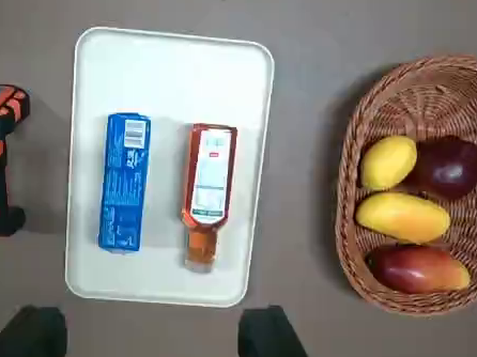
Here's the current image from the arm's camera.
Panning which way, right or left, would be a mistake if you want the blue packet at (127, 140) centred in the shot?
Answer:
right
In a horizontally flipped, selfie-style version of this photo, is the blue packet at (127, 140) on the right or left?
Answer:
right
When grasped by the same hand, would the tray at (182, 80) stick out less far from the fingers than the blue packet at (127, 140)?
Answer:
no
